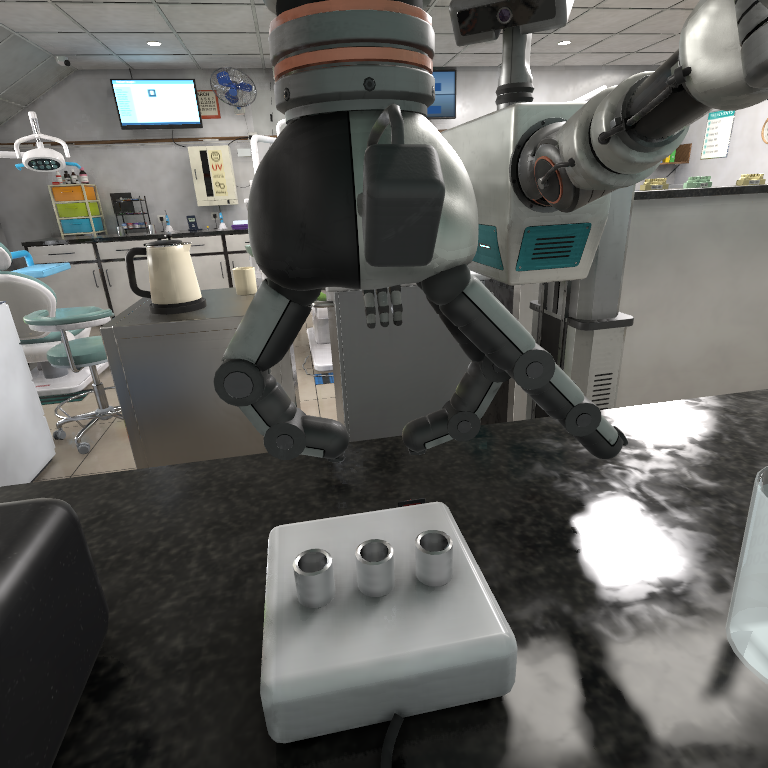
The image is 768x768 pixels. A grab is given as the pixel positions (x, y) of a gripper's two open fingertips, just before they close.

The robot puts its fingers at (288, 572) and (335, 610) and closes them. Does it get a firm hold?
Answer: Yes

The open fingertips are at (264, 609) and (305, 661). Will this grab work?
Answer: No

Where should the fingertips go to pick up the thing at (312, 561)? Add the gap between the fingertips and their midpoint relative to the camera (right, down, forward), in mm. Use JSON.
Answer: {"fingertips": [[292, 609], [337, 566]], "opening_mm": 44, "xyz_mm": [-44, 132, 317]}

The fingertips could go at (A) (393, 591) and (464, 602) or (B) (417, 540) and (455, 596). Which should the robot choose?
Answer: B

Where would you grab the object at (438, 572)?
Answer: [[403, 554], [467, 561]]

